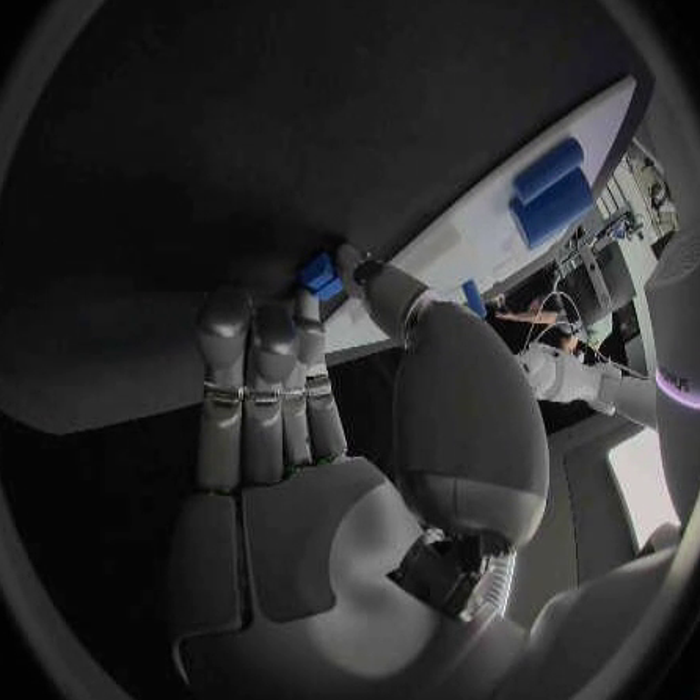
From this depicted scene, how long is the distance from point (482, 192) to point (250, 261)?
0.125 m

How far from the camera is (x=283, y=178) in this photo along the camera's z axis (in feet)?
0.193

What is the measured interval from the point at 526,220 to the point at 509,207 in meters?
0.017

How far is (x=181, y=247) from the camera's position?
0.061 m

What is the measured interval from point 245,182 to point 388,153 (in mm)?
51

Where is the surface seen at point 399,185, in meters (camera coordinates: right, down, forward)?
(0.022, -0.058, 0.081)

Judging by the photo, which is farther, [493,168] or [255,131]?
[493,168]

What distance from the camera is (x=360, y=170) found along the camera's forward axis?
0.221 ft

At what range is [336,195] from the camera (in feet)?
0.246

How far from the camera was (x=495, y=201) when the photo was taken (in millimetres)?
101

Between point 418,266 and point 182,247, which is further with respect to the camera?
point 418,266

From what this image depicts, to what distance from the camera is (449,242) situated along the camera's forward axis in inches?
4.43

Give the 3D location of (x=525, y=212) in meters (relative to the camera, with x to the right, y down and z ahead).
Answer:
(0.113, -0.069, 0.097)

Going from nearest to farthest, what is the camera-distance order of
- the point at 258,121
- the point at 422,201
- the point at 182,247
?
the point at 258,121 < the point at 182,247 < the point at 422,201

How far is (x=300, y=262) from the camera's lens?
10.7 centimetres

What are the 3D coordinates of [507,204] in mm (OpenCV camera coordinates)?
(108, -78, 108)

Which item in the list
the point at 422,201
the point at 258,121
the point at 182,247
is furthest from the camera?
the point at 422,201

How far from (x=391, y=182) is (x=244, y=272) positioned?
76 mm

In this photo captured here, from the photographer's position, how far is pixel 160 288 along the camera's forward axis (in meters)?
0.072

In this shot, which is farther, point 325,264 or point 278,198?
point 325,264

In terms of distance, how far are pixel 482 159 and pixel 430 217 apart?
4.2cm

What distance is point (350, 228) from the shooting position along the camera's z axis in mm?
97

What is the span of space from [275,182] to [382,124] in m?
0.038
